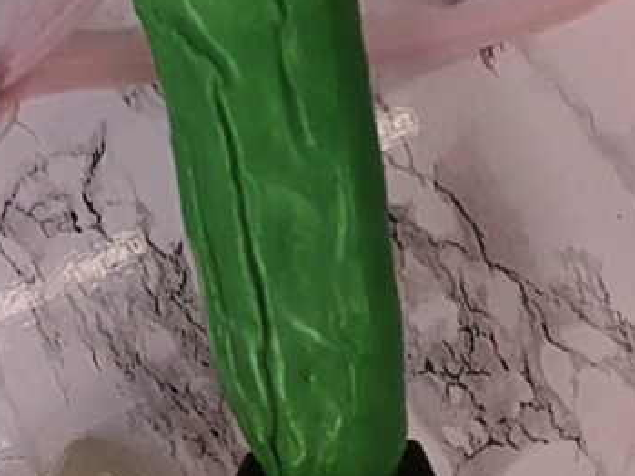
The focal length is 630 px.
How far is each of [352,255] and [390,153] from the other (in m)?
0.131

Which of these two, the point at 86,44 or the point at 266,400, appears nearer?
the point at 266,400

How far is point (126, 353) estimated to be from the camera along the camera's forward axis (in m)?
0.189

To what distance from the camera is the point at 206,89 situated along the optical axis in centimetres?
7.4

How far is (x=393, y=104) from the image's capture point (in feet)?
0.664

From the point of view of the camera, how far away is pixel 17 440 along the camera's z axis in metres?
0.183

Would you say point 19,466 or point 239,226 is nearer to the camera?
point 239,226

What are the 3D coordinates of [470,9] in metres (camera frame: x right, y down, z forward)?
(0.055, -0.080, 0.207)

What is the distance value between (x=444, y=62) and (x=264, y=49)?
146mm

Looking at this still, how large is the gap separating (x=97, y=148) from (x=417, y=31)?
4.43 inches

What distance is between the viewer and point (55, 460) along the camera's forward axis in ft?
0.608

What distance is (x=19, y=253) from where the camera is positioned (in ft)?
0.590

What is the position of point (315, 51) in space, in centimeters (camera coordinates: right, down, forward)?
(0.0, -2.3, 7.4)

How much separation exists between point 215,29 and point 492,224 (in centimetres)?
15.9

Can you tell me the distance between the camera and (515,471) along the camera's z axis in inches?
8.70

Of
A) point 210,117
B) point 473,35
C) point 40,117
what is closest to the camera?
point 210,117

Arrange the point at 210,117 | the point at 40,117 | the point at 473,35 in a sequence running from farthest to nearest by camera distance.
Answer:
the point at 473,35, the point at 40,117, the point at 210,117

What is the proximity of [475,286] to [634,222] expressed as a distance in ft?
0.244

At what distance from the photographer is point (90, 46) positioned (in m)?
0.180

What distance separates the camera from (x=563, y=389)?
0.732 feet

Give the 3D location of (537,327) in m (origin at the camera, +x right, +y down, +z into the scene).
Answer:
(0.080, 0.034, 0.219)

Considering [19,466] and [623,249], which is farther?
[623,249]

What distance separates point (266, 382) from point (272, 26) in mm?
45
